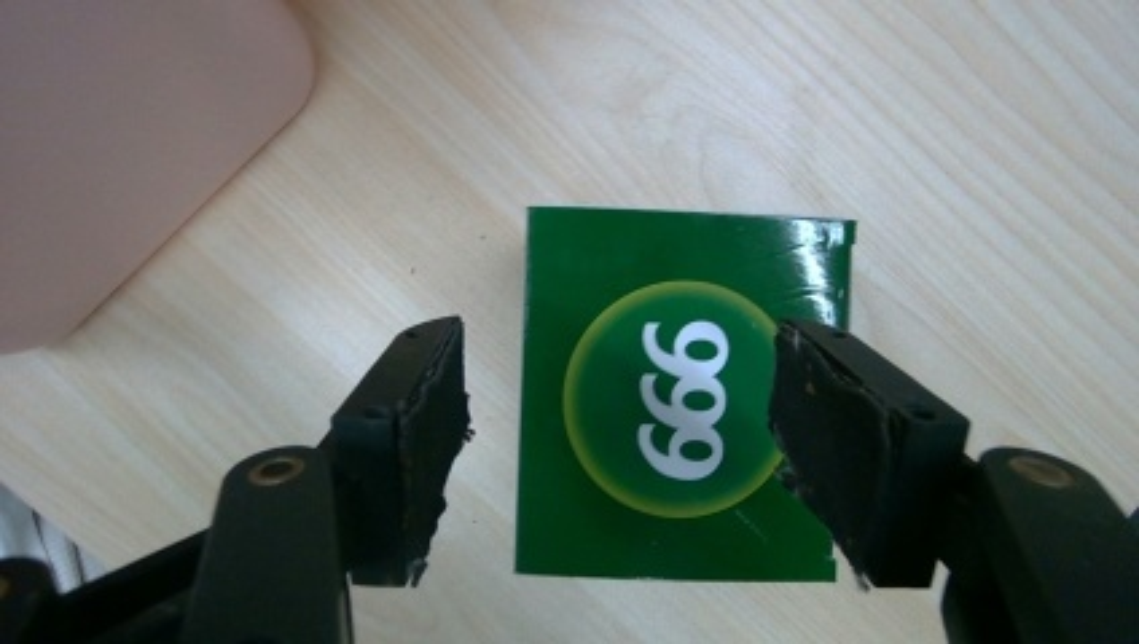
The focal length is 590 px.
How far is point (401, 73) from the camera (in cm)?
20.2
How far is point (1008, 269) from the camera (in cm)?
21.3
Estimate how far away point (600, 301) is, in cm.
13.1
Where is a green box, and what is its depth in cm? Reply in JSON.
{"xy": [662, 288], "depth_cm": 13.1}
